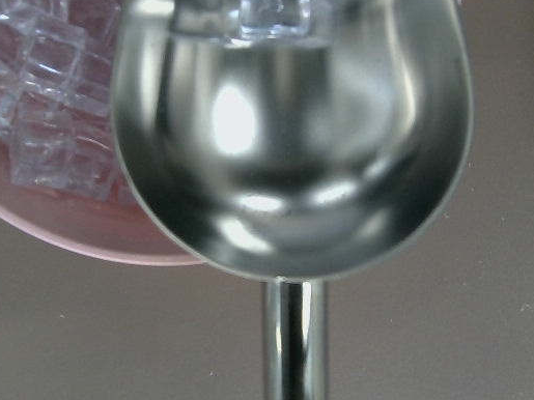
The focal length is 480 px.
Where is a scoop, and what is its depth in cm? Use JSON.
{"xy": [290, 149], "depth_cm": 13.1}
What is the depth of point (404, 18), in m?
0.139
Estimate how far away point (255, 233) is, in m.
0.124
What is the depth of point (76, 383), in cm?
25.4
